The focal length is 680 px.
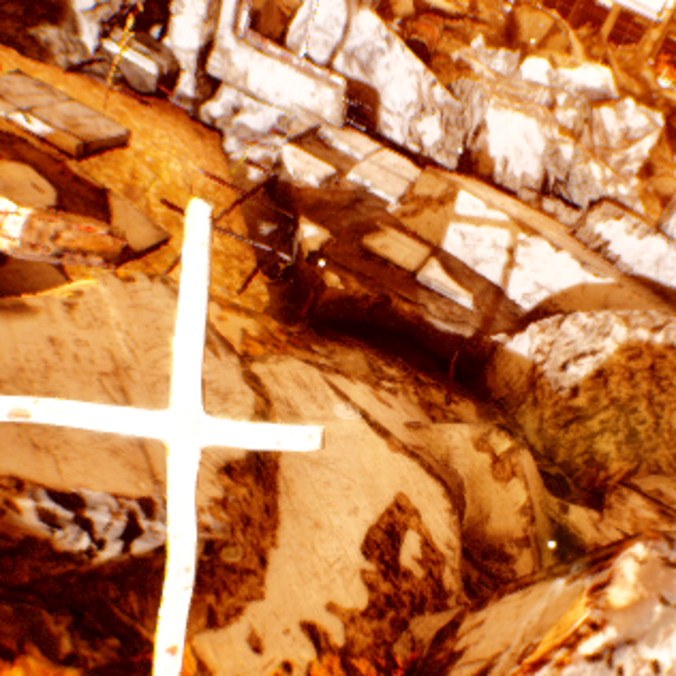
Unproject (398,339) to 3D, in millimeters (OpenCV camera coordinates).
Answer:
(505, 30, 5460)

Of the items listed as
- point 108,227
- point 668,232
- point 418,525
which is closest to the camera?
point 418,525

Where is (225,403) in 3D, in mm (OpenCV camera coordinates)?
(-434, 272, 2760)

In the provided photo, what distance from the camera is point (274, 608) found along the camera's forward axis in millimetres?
2316

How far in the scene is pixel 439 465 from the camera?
3.50m

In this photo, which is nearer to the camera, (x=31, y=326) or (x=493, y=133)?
(x=31, y=326)

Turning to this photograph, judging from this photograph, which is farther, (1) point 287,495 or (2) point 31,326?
(1) point 287,495

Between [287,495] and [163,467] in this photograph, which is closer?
[163,467]

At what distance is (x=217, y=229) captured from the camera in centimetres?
552

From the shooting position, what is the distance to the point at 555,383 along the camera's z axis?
169 inches

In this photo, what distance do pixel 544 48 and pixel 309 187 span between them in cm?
1091

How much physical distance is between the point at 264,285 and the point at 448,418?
7.37 feet

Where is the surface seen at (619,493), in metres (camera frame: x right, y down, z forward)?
(1.67, 0.92, 3.82)

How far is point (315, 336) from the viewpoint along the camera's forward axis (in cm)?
471

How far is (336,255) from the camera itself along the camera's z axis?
514 centimetres

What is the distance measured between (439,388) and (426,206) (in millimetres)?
2204

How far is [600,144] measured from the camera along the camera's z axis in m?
14.2

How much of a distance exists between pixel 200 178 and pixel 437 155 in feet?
9.79

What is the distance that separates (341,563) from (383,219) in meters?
3.81

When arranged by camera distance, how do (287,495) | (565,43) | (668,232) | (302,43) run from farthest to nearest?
(565,43) → (302,43) → (668,232) → (287,495)

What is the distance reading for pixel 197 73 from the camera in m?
7.35

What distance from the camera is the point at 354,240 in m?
5.46

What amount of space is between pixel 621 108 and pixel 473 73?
5369 millimetres
